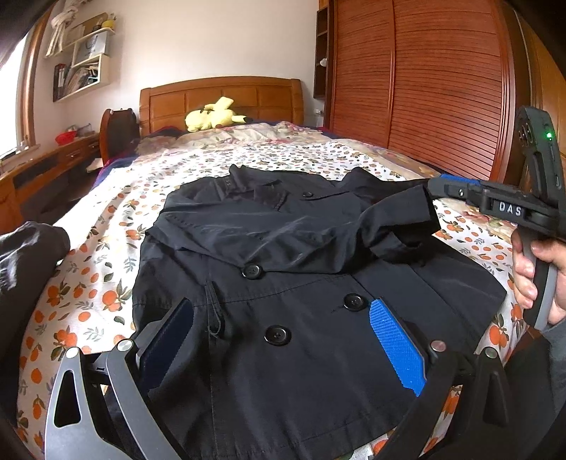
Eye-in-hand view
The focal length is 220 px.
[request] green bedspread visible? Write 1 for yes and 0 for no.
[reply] 0
[request] Locate the floral bedspread and estimate the distance from the camera (inches).
[reply] [106, 269], 11 in
[request] At which pixel can you see the yellow plush toy, and how far away, in inches?
[reply] [212, 119], 57 in
[request] Report the point-to-point distance between the black double-breasted coat at [283, 269] and point [399, 390]. Answer in inches. Round it. Digits only.
[reply] 8
[request] Can you tell if point [343, 73] is closer to the camera than point [453, 252]? Write 1 for yes and 0 for no.
[reply] 0
[request] Are the camera and the wooden headboard at [218, 93] more than 90 in apart? Write 1 for yes and 0 for no.
[reply] 0
[request] What's the as-the-crow-flies distance from point [374, 98] to point [173, 156] (inches)? Round it. Digits only.
[reply] 49
